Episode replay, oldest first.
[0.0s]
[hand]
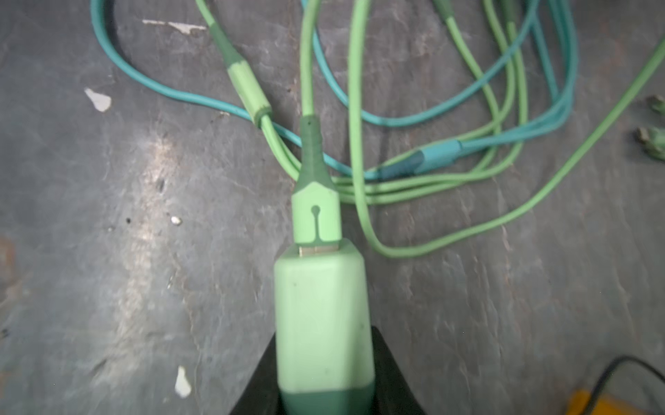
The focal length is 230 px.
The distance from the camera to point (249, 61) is 4.2 inches.
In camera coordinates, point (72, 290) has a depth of 3.6 inches.
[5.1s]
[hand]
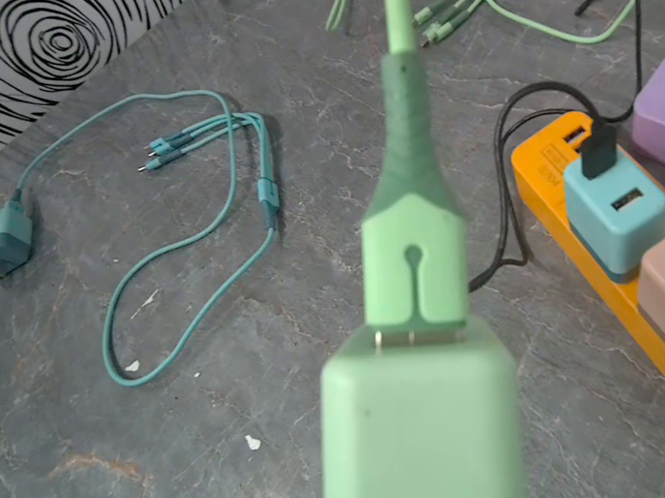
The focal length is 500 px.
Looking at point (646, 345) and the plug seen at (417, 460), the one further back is point (646, 345).
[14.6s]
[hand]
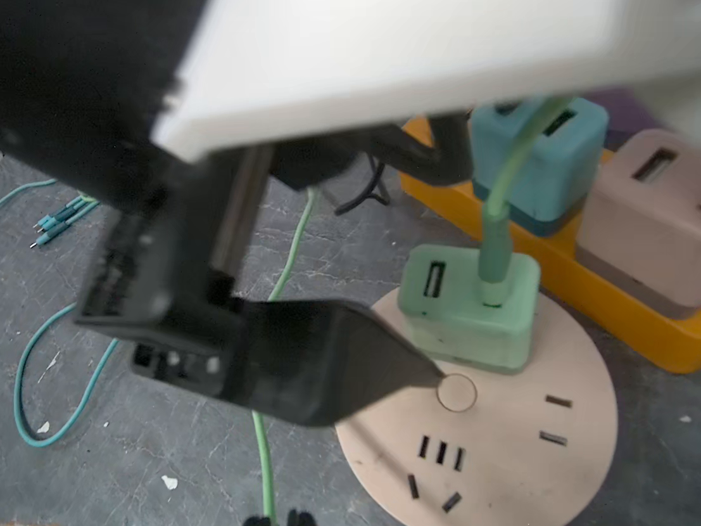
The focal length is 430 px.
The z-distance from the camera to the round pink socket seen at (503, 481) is 6.1 inches.
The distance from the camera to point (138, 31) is 2.2 inches.
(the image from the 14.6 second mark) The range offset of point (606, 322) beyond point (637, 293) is 1.1 inches.
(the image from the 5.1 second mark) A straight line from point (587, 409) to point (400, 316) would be 7.7 inches long.
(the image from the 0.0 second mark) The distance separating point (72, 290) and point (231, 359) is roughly 2.7 inches.
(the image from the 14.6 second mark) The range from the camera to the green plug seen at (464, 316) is 5.5 inches.
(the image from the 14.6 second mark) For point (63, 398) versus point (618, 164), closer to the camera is point (618, 164).
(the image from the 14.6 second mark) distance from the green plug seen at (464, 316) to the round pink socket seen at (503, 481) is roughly 2.4 inches
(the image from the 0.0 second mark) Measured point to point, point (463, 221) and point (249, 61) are 5.1 inches apart.
